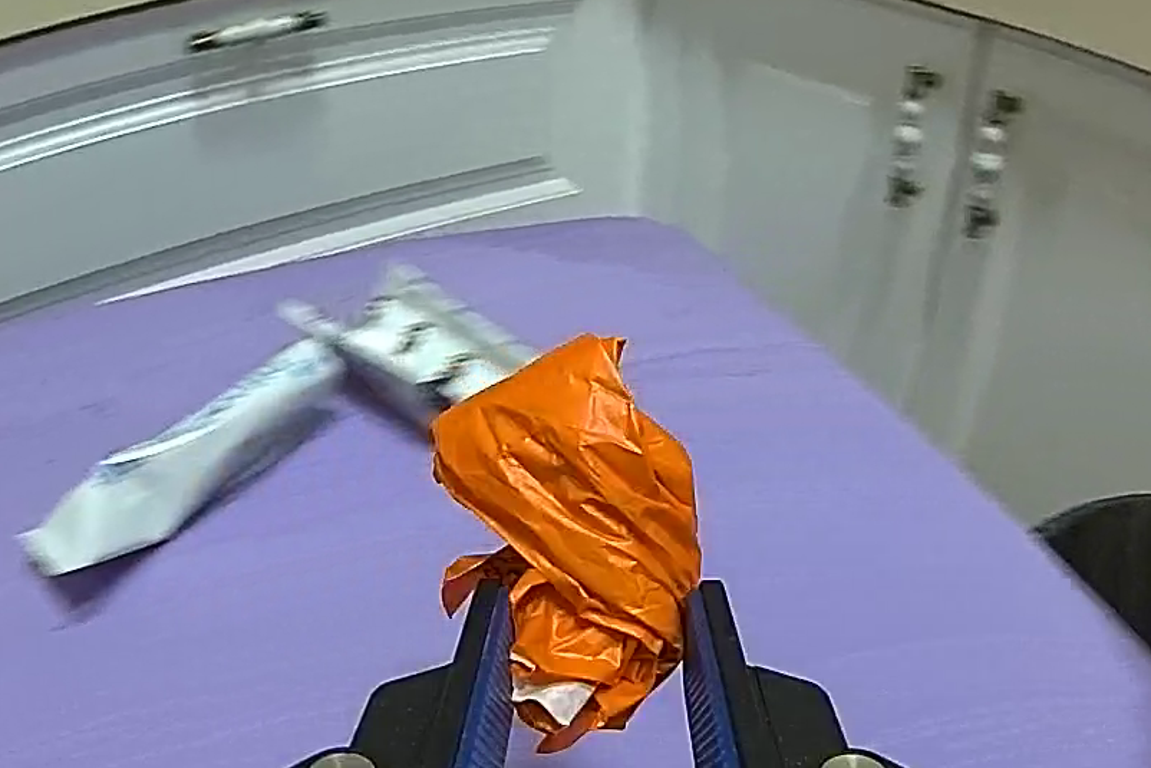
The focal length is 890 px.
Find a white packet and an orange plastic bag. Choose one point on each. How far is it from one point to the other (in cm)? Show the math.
White packet: at (165, 478), depth ≈ 27.2 cm
Orange plastic bag: at (587, 491), depth ≈ 12.7 cm
Difference across the image ≈ 14.6 cm
Depth difference = 27.2 − 12.7 = 14.5 cm
Total distance = √(difference across the image² + depth difference²) = √(14.6² + 14.5²) = 20.6 cm
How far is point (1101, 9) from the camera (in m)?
0.479
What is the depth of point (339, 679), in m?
0.235
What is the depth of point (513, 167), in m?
0.898
